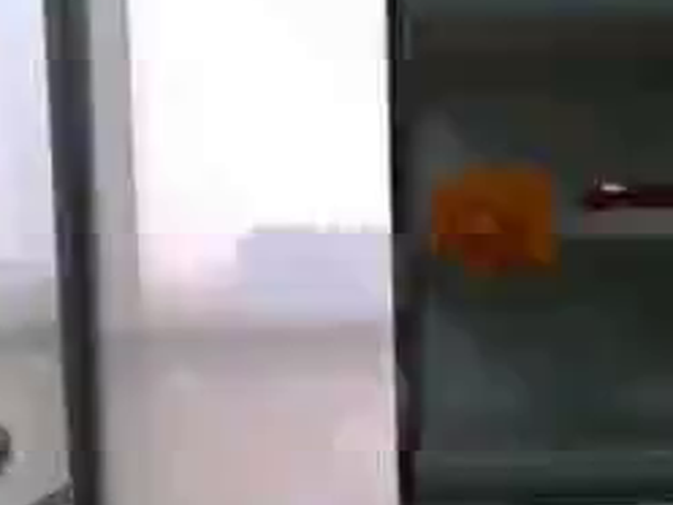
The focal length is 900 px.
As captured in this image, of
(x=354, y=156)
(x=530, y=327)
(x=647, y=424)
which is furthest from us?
(x=354, y=156)

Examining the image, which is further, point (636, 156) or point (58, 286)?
point (58, 286)

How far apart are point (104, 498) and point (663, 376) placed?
47.65 inches

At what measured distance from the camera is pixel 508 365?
1659mm

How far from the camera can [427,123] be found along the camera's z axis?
1.72 metres

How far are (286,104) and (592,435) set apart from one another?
955 mm

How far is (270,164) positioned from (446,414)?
25.87 inches

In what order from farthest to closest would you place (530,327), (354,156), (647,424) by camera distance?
(354,156) → (530,327) → (647,424)

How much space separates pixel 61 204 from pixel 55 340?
28.9 centimetres

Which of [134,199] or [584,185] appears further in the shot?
[134,199]

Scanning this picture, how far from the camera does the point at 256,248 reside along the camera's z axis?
1939 millimetres

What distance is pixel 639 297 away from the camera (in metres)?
1.64

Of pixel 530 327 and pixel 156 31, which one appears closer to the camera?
pixel 530 327

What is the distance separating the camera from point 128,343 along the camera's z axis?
1.98 m

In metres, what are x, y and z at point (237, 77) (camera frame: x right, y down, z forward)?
(-0.196, -0.357, 1.960)

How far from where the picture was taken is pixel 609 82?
1.69 m

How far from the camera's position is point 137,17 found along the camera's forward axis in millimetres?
2003

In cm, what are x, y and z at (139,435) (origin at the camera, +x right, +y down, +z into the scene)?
(-41.6, 39.7, 196.9)

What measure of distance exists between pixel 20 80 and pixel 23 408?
2.286 ft

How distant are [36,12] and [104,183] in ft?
1.25

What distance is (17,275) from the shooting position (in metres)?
2.03

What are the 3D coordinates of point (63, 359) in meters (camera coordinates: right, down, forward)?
(-0.569, 0.233, 1.984)

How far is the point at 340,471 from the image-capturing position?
1.89 meters
